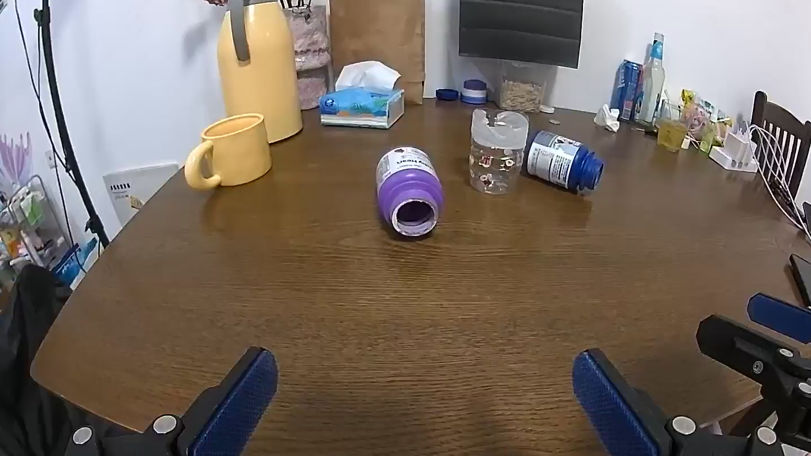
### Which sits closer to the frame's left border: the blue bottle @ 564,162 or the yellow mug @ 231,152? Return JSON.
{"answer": "the yellow mug"}

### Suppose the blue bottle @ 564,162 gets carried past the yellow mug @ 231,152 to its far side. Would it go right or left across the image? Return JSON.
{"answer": "left"}

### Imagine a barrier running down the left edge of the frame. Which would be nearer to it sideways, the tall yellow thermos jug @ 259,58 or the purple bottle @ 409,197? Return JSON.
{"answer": "the tall yellow thermos jug"}

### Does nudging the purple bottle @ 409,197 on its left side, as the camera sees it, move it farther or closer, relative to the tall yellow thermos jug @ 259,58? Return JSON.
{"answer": "farther"}

